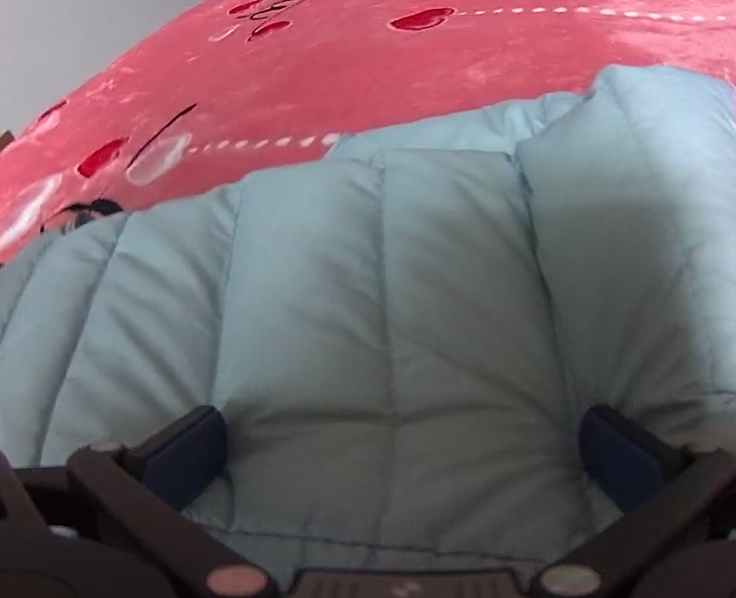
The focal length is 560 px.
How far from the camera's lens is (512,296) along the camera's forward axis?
160 mm

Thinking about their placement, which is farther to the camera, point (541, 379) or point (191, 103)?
point (191, 103)

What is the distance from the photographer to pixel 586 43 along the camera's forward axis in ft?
1.021

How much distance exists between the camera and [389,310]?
16.3cm

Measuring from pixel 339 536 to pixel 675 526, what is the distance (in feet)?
0.273

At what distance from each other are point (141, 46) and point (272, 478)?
753 millimetres

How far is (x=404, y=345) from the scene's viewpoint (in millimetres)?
156

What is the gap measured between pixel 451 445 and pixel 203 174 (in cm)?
24.5

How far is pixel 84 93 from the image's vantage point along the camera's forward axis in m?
0.607

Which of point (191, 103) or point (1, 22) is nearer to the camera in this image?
point (191, 103)

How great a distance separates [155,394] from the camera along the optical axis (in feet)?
0.518

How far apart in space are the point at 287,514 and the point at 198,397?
0.157 ft

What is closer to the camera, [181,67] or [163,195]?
[163,195]

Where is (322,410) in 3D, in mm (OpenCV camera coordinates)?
(-12, 30, 149)

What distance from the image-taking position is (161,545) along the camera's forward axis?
0.065 meters

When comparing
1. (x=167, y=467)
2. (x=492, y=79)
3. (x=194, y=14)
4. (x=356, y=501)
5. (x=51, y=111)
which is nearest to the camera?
(x=167, y=467)

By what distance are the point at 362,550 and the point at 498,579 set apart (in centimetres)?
7.4

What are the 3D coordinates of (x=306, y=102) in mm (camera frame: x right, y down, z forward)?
(-41, -126, 351)

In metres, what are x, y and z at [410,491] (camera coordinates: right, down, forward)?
(0.010, 0.046, 0.131)

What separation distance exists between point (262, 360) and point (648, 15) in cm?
35.0

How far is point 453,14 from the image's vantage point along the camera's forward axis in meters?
0.405

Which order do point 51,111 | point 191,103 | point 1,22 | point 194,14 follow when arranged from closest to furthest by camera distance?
point 191,103
point 51,111
point 194,14
point 1,22

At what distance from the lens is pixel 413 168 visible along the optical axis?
194mm
